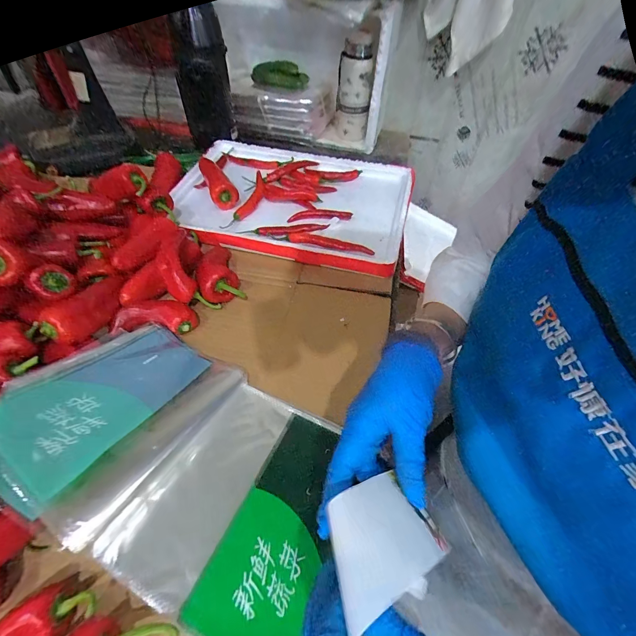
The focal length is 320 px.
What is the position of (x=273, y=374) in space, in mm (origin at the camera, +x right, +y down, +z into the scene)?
(-55, 71, 405)

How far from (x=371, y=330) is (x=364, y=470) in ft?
0.734

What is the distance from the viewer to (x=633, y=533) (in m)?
0.159

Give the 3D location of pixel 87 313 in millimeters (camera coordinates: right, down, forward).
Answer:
(-271, -5, 378)

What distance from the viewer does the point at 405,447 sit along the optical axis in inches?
9.99

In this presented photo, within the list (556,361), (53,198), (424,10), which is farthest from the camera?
(424,10)

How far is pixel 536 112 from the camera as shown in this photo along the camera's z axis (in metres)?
0.772

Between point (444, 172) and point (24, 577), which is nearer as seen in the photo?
point (24, 577)

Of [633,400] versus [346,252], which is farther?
[346,252]

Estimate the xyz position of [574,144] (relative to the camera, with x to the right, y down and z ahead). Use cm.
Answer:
(17.2, -11.6, 21.6)

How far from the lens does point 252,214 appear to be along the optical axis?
576mm

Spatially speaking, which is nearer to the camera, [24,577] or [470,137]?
[24,577]

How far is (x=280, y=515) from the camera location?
12.10 inches

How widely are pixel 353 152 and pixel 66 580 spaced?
0.887m

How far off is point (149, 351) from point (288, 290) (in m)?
0.209

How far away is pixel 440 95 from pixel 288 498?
976 mm

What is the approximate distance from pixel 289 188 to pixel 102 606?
62.2 cm

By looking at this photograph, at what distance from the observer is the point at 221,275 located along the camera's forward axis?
0.451 metres

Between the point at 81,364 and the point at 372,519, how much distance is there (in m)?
0.340

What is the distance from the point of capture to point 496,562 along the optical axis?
1.043ft

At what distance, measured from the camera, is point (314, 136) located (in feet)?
2.748

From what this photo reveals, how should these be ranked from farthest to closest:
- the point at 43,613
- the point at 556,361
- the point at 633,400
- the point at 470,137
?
1. the point at 470,137
2. the point at 43,613
3. the point at 556,361
4. the point at 633,400

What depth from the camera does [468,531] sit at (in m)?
0.354
